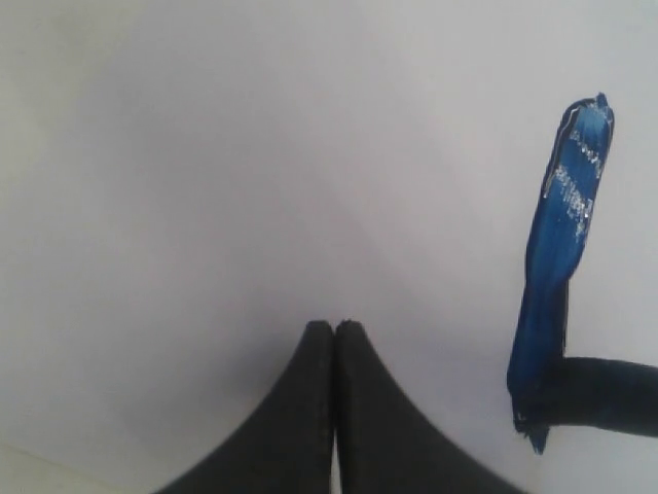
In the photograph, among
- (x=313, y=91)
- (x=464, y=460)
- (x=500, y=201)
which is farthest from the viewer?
(x=500, y=201)

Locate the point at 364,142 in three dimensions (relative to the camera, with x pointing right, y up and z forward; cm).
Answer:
(1.0, 2.2, 13.8)

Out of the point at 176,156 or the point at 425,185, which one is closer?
the point at 176,156

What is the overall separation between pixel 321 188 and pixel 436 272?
0.136 ft

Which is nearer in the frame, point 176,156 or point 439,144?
point 176,156

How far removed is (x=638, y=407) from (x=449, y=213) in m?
0.082

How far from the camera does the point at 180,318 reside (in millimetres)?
116

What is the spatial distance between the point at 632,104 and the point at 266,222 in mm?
140

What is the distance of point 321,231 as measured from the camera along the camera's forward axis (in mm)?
131

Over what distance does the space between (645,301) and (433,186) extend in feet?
0.300

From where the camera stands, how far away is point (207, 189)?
12.1 centimetres

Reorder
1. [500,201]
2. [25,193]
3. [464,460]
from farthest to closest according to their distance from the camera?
[500,201] > [25,193] > [464,460]

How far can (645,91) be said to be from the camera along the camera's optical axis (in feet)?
0.600

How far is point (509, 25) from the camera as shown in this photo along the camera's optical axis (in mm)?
161

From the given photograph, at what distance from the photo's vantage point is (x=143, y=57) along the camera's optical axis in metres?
0.117

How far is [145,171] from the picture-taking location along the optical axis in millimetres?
115

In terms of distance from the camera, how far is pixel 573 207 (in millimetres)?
165

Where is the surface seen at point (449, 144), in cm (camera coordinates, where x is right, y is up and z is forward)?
(3.6, 2.3, 14.9)

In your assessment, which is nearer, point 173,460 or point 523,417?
point 173,460

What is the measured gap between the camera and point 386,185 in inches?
5.49

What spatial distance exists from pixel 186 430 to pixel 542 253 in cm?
11.4

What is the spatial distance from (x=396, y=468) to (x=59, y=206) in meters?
0.086

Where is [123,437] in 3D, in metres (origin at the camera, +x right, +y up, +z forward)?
(-0.044, -0.046, 0.110)
